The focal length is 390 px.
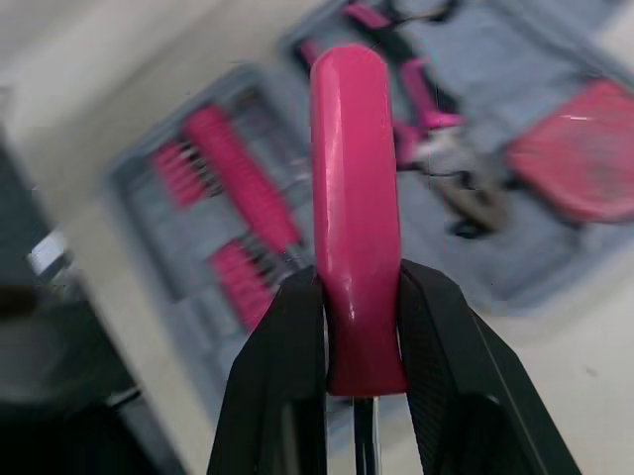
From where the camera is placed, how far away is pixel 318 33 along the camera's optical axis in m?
0.242

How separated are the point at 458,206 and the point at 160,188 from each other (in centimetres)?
17.3

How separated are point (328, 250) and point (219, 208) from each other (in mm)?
145

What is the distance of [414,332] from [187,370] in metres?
0.170

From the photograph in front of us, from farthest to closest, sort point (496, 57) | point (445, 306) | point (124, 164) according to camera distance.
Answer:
point (124, 164)
point (496, 57)
point (445, 306)

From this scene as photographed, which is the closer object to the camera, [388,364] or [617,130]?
[388,364]

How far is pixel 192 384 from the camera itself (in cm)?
20.7

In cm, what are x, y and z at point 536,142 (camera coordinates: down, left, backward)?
(-4.7, -10.6, -18.6)

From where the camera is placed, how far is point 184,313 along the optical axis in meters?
0.216

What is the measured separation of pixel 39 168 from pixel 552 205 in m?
0.329

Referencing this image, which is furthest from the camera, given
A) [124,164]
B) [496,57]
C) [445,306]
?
[124,164]

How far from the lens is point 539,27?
0.209 meters

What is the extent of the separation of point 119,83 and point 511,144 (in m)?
0.269

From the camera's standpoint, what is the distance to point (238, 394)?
0.196ft

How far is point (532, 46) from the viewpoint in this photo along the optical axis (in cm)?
20.7

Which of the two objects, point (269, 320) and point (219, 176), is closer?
point (269, 320)

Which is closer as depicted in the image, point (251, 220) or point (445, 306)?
point (445, 306)

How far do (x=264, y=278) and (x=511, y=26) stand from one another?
0.196m

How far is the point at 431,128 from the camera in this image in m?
0.200

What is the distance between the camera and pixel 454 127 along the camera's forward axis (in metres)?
0.198

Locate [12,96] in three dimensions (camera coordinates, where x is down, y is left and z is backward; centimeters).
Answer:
(-11.5, 24.5, -30.6)

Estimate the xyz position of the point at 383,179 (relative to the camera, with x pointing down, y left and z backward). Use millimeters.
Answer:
(-14, -16, -93)

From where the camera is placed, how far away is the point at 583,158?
0.584 feet
